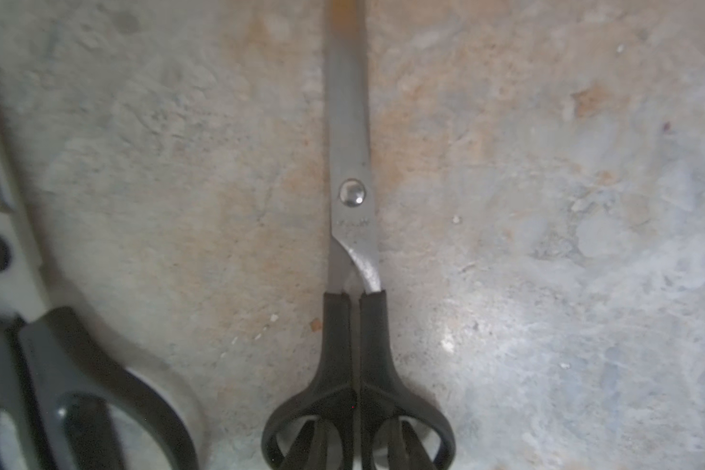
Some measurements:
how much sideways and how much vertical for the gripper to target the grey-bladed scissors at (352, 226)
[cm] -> Left 0.3 centimeters and up 5.4 centimeters
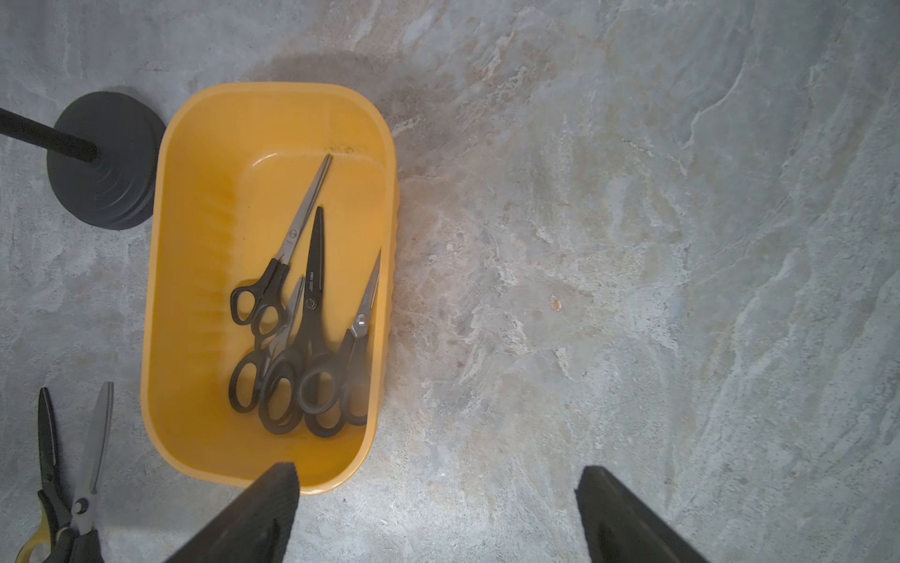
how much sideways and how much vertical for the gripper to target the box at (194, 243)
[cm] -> Left 18.9 centimeters and up 1.4 centimeters
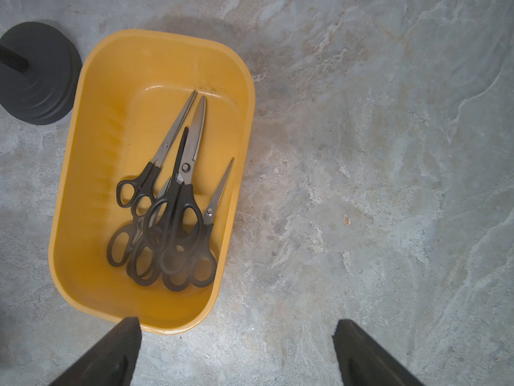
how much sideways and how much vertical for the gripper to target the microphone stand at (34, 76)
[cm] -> Left 24.7 centimeters and up 10.0 centimeters
